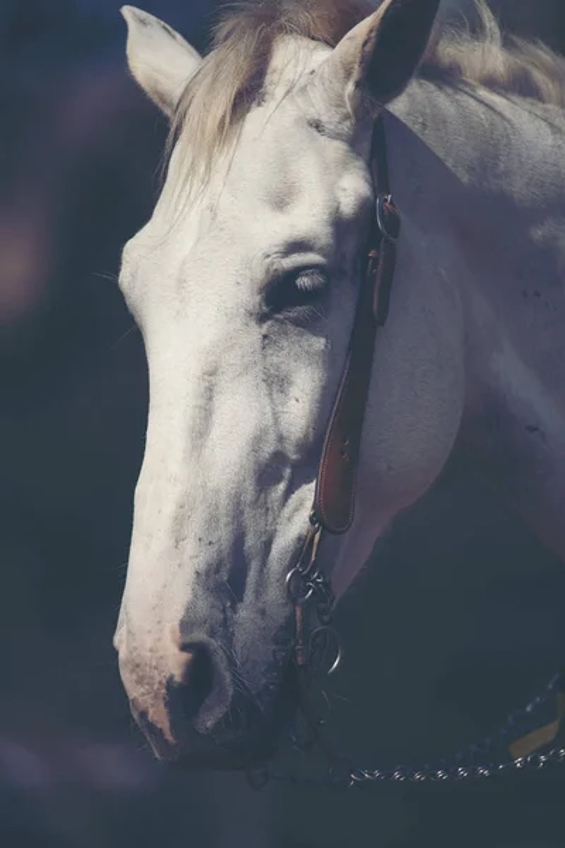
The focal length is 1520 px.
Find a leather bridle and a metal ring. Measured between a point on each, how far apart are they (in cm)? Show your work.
Leather bridle: pixel (346, 414), depth ≈ 126.3 cm
Metal ring: pixel (326, 635), depth ≈ 127.0 cm
Difference in the image plane ≈ 18.5 cm
Depth difference = 127.0 − 126.3 = 0.7 cm
Total distance = √(difference in the image plane² + depth difference²) = √(18.5² + 0.7²) = 18.5 cm
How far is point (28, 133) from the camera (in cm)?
187.3
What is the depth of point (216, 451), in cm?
120.4
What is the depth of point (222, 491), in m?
1.204
